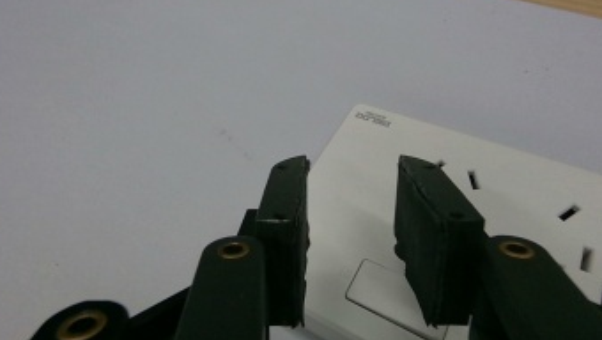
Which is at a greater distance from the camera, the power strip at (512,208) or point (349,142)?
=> point (349,142)
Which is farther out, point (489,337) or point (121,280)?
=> point (121,280)
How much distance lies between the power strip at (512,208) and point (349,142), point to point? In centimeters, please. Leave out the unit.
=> 6.2
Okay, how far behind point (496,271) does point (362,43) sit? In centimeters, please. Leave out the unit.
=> 16.2
